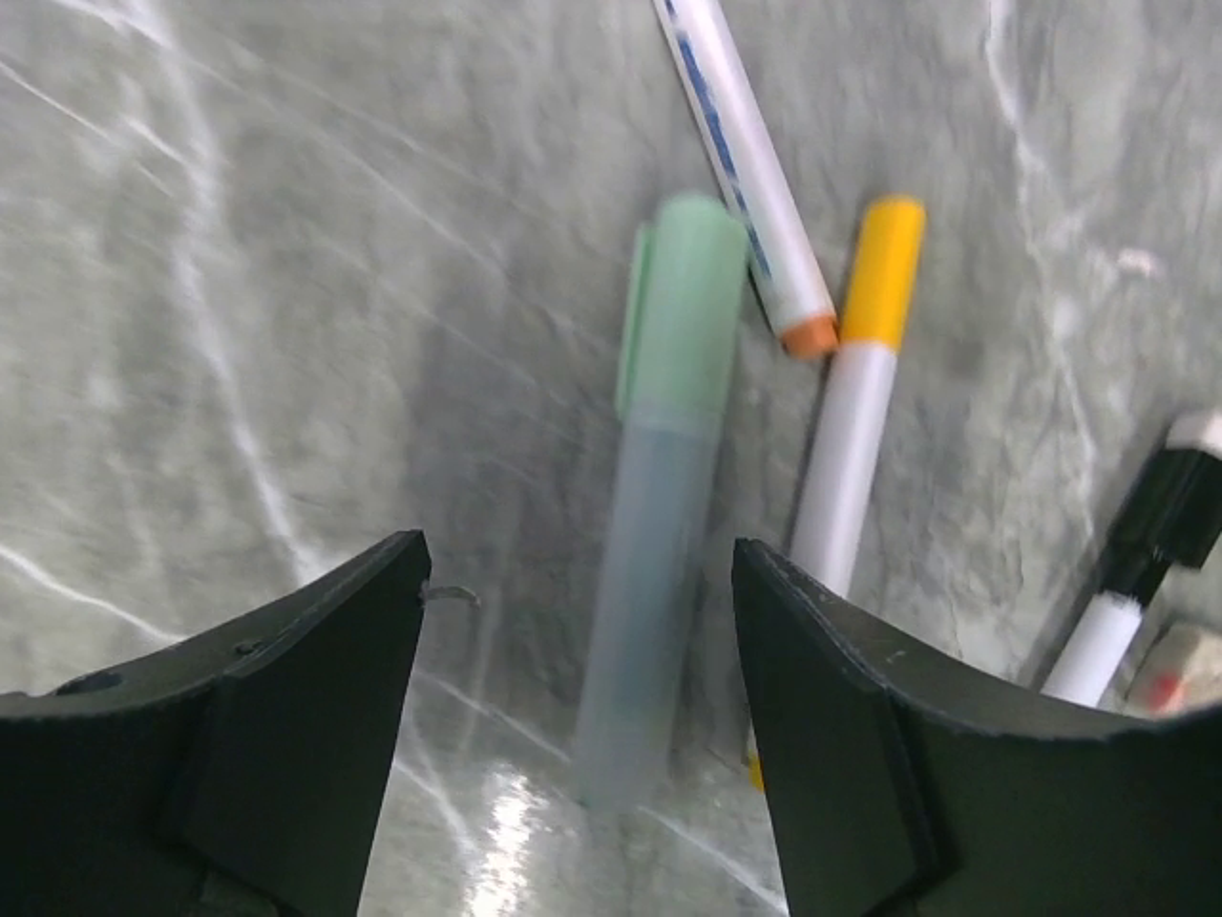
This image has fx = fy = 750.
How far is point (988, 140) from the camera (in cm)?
16.0
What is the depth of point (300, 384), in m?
0.164
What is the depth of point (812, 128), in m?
0.161
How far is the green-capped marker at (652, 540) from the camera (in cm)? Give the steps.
Real size ≈ 12.4 cm
Opposite edges: (616, 809), (698, 197)
Size in pixels = √((698 − 616)² + (809 − 197)²) = 617 px
Depth = focal length × real size ÷ size in pixels = 750 × 12.4 ÷ 617 = 15.1 cm
